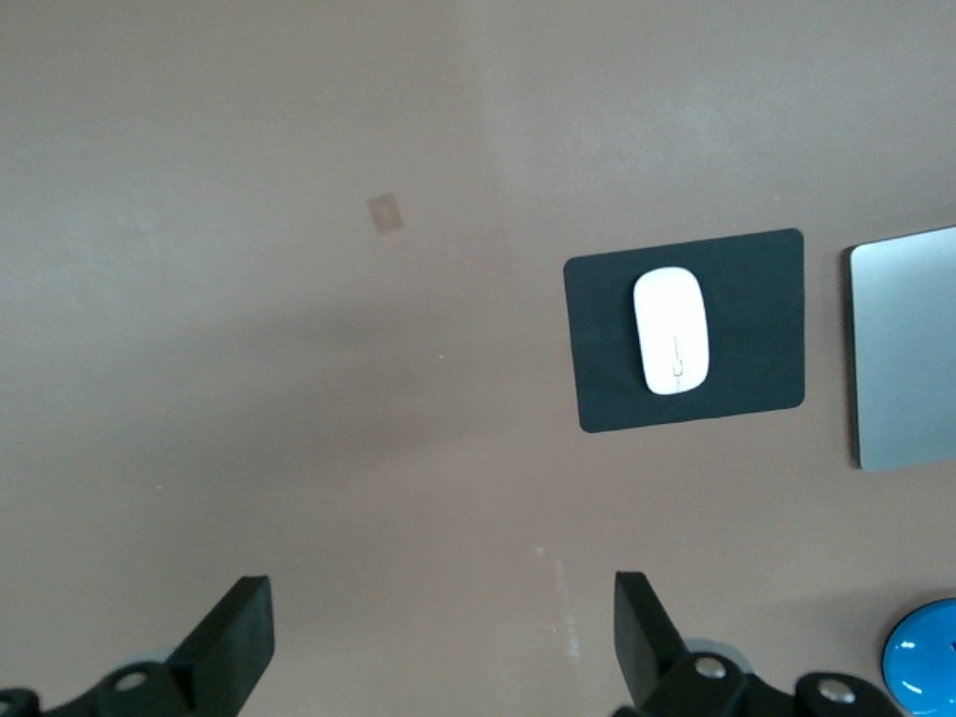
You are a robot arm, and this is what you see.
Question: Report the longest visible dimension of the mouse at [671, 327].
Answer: About 11.1 cm

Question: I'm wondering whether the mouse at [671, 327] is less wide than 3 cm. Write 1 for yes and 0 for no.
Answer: 0

